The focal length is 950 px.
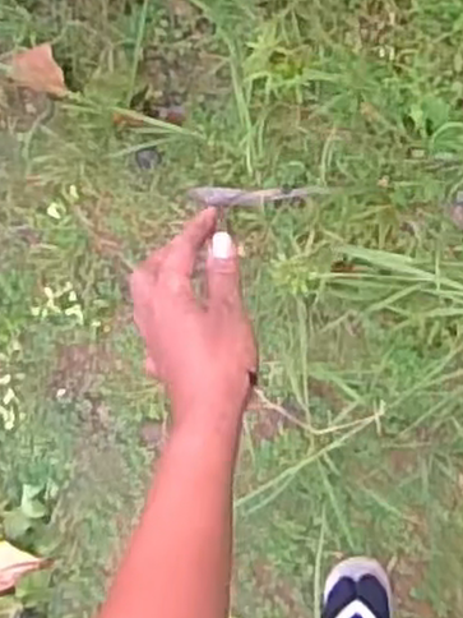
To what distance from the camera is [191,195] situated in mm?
1457

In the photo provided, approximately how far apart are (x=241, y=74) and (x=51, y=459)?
2.144 ft

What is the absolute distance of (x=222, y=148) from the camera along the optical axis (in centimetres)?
146.7

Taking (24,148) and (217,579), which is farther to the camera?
(24,148)

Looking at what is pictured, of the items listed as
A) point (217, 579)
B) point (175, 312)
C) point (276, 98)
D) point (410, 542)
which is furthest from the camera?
point (276, 98)

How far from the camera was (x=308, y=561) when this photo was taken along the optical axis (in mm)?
1285

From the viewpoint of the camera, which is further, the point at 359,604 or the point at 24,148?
the point at 24,148

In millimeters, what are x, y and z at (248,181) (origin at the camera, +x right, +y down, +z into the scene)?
(26, -190, 1424)

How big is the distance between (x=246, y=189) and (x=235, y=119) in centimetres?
11.7

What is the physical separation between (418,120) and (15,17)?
2.361ft

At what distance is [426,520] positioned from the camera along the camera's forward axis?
4.019 feet

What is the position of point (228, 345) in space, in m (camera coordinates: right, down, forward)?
(-0.001, 0.021, 0.542)

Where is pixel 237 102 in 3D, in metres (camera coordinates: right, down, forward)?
(0.011, -0.310, 1.438)

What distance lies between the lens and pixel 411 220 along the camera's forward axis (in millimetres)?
1307

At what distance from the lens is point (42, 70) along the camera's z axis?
149.8 cm

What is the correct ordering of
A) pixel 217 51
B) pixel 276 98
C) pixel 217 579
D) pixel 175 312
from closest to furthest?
pixel 217 579, pixel 175 312, pixel 276 98, pixel 217 51

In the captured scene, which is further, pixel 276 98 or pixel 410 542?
pixel 276 98

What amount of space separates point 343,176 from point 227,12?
36.2cm

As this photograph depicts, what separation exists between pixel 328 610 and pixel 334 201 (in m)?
0.560

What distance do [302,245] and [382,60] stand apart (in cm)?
28.6

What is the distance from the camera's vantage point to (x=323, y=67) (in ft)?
4.387

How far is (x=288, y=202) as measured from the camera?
140.1 centimetres

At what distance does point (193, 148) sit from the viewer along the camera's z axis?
4.862ft
